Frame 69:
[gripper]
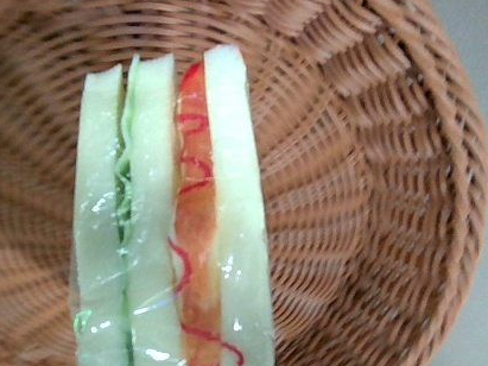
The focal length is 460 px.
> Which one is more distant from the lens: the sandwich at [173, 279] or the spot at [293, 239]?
spot at [293, 239]
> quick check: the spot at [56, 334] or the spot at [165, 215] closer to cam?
spot at [165, 215]
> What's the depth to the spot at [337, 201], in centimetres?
23.2
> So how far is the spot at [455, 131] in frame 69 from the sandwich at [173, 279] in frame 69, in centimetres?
12.9
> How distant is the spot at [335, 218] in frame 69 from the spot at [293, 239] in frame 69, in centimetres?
2.4
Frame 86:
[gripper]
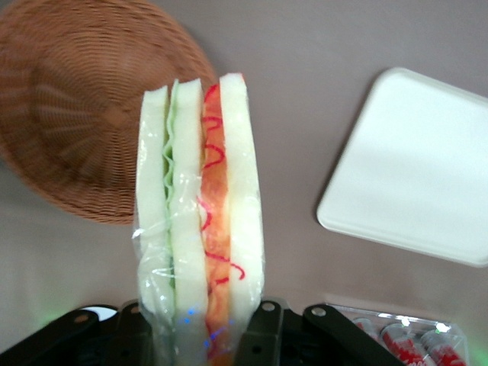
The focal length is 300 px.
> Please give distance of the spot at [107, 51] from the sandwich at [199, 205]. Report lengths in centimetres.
34.5
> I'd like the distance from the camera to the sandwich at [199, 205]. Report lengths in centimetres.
11.1
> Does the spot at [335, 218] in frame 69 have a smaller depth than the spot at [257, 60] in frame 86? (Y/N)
Y.
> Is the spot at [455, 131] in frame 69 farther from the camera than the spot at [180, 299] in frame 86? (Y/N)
Y.
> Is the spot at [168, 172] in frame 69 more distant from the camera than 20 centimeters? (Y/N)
N.
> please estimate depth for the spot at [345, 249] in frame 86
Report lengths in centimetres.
53.6
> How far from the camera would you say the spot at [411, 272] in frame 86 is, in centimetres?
56.6
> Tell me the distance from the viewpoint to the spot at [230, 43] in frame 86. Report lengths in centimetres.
38.4
